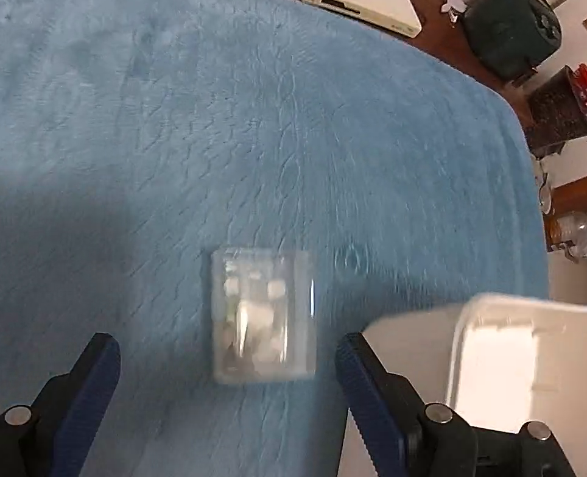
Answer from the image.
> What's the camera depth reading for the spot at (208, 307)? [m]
0.179
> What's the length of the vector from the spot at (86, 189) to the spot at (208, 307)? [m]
0.084
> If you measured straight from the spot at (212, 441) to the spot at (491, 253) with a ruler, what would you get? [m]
0.256
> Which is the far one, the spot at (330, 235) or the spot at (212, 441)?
spot at (330, 235)
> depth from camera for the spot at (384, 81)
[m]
0.270
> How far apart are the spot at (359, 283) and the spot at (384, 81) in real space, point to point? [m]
0.159
